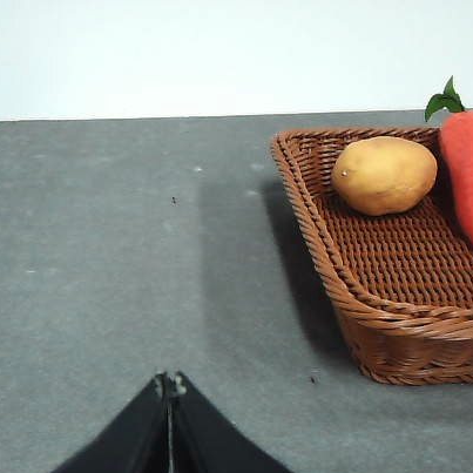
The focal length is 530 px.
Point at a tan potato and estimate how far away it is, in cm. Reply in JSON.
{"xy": [384, 175], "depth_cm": 40.5}
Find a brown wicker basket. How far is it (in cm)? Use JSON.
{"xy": [433, 311], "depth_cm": 24.5}
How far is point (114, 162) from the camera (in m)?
0.595
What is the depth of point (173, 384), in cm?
12.2
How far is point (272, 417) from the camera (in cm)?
27.9
